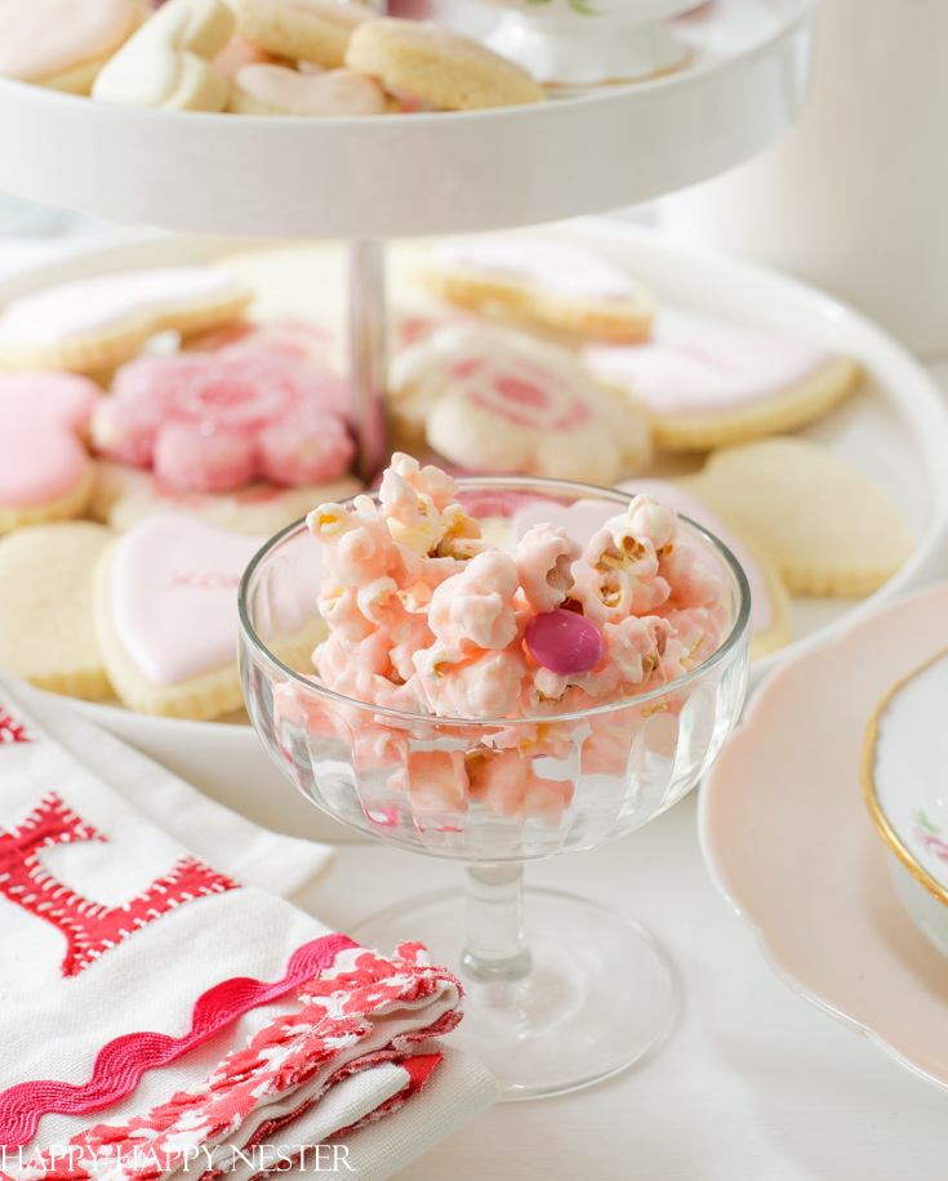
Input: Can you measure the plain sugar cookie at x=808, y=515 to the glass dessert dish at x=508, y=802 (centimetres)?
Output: They're about 19.0 centimetres apart.
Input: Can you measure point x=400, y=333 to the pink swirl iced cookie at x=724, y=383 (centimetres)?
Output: They're about 9.8 centimetres apart.
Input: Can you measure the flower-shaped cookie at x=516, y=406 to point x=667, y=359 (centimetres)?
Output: They're about 6.4 centimetres apart.
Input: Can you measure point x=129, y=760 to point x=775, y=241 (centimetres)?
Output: They're about 30.1 centimetres apart.
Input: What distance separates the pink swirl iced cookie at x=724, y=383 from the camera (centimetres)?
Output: That's 58.7 centimetres.
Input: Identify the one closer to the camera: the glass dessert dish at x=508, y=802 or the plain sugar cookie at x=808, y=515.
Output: The glass dessert dish, I think.
